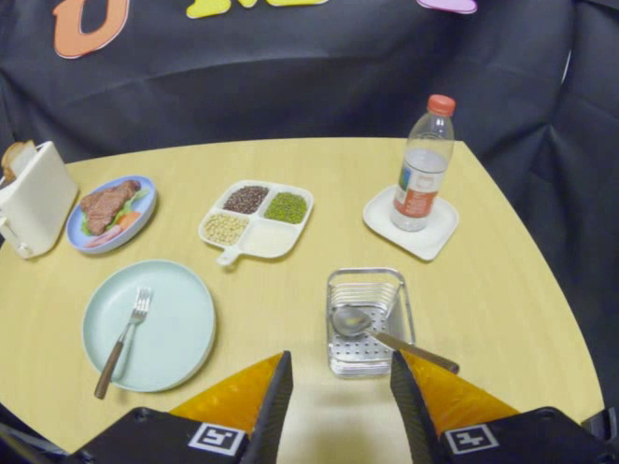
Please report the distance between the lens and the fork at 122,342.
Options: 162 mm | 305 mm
305 mm
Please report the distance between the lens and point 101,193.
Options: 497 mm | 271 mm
497 mm
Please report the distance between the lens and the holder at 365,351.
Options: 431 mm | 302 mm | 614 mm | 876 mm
302 mm
